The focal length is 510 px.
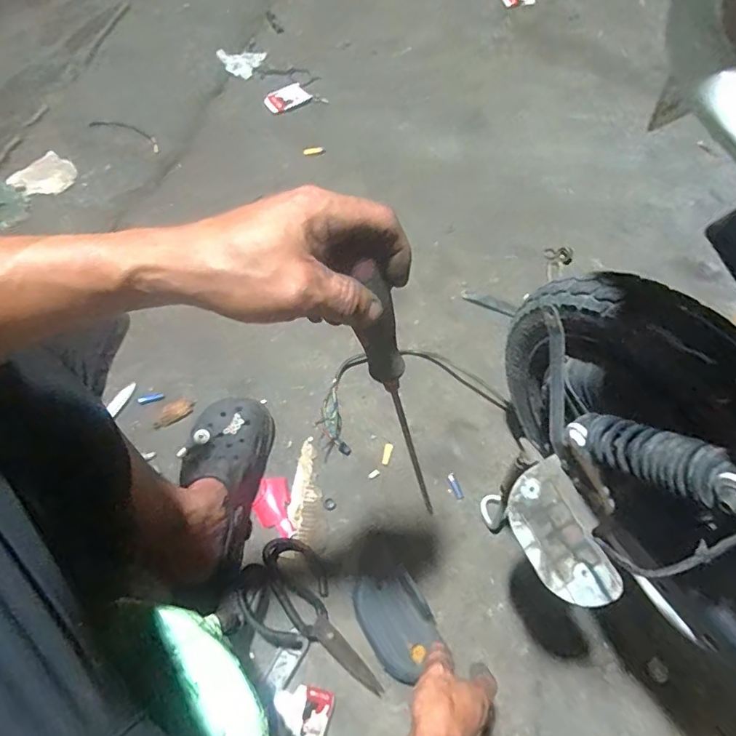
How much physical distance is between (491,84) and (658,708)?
1.059m

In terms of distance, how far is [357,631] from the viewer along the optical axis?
626mm

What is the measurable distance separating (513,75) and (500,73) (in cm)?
2.7

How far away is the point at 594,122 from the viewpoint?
0.995 metres

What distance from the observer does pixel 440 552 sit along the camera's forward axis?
2.206 feet

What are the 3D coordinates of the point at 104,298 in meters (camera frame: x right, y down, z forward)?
(-0.131, -0.035, 0.256)

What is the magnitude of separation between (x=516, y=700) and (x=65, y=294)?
2.191ft

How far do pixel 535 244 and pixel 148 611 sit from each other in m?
0.783

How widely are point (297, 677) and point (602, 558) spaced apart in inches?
15.00

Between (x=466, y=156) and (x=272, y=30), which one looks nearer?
(x=466, y=156)

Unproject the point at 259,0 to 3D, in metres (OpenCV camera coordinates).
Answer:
(-0.225, -0.759, 1.063)

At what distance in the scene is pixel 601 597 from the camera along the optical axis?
0.458m

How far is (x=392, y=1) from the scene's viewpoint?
1079 mm

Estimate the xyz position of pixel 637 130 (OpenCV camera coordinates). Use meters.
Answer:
(0.512, -0.451, 0.978)

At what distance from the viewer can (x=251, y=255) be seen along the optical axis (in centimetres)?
25.0

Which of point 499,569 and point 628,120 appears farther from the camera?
point 628,120

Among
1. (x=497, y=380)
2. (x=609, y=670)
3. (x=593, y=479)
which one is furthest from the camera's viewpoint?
(x=497, y=380)

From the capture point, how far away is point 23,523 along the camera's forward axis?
11.92 inches

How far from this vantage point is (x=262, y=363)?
0.765 metres

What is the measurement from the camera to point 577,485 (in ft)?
1.619

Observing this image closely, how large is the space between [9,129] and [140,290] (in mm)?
853

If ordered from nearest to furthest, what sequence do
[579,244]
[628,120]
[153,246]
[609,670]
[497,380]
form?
[153,246]
[609,670]
[497,380]
[579,244]
[628,120]
